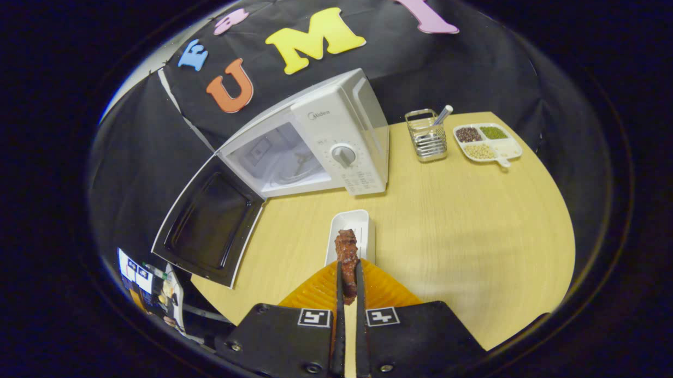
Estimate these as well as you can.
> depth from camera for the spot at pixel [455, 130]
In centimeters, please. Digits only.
37.9
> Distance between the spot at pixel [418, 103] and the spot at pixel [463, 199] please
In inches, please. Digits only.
19.1
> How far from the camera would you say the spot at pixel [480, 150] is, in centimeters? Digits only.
29.1
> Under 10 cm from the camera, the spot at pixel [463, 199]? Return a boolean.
false
